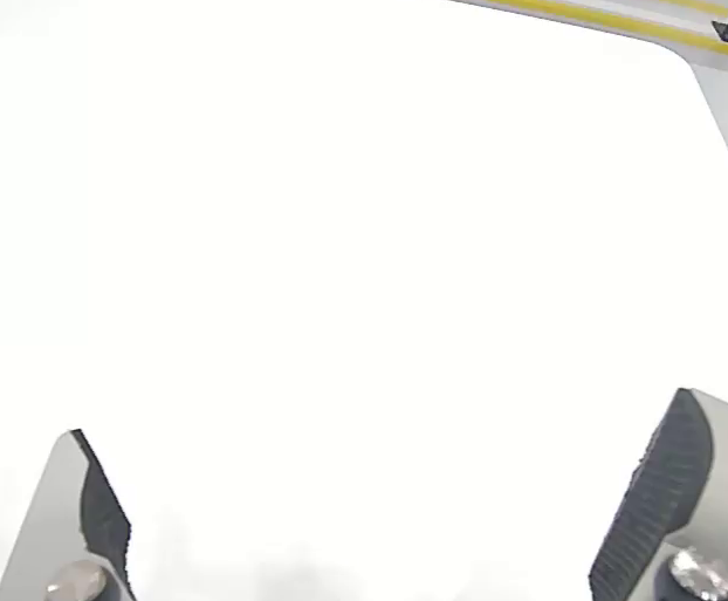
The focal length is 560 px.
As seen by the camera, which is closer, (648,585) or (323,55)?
(648,585)

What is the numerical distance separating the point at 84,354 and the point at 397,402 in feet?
0.40

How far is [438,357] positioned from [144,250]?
0.458ft

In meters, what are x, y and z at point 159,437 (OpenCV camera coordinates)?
(-0.075, 0.050, 0.207)

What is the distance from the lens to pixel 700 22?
1.94 meters

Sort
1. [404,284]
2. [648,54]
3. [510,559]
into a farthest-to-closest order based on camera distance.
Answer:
[648,54] → [404,284] → [510,559]

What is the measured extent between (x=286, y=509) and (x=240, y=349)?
0.229 ft

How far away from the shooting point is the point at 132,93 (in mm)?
336

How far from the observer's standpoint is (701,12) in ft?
6.51

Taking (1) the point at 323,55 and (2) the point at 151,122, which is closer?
(2) the point at 151,122

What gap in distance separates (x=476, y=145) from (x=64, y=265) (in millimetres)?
222

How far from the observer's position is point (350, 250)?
0.28 metres

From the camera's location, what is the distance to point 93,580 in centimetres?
7.6

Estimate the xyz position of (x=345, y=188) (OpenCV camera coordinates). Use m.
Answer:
(-0.012, -0.056, 0.303)

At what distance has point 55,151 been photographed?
0.30 m

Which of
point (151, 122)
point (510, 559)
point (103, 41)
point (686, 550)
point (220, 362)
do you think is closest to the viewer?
point (686, 550)

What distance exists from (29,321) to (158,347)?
2.09 inches

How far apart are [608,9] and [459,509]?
207.6 centimetres

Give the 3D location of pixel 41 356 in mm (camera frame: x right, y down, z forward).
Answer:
(-126, 22, 225)

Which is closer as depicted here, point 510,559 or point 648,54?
point 510,559

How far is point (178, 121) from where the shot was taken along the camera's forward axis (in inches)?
12.77

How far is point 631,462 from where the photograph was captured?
214mm

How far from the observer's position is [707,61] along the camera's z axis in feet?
6.13
